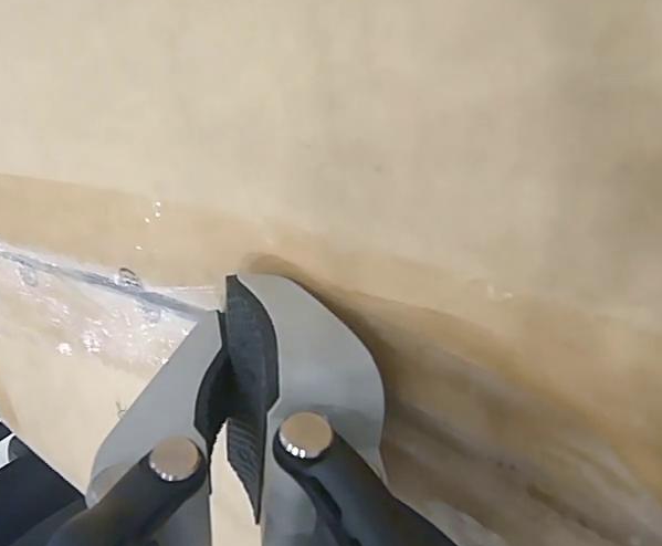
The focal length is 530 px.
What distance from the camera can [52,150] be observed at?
13.5 centimetres

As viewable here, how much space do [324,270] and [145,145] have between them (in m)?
0.050

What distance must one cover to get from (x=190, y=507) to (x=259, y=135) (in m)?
0.063

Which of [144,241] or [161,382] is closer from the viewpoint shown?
[161,382]

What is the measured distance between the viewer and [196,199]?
0.115m

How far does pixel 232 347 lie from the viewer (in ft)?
0.352

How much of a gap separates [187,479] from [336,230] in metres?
0.048

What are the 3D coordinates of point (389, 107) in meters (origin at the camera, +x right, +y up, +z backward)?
(0.008, 0.023, -0.080)

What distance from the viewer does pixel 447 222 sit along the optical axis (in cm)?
8.4

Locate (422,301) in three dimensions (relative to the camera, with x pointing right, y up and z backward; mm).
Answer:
(15, -6, -94)

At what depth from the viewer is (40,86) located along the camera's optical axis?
124 mm

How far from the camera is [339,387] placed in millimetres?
94

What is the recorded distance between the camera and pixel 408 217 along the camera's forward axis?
0.088 meters

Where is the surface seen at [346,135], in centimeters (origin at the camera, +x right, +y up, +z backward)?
(0.2, 2.1, -8.6)

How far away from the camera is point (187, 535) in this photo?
8.0cm

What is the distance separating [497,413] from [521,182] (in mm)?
42

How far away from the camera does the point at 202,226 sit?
118 millimetres

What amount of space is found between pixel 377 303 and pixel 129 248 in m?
0.075

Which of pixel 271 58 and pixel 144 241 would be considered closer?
pixel 271 58
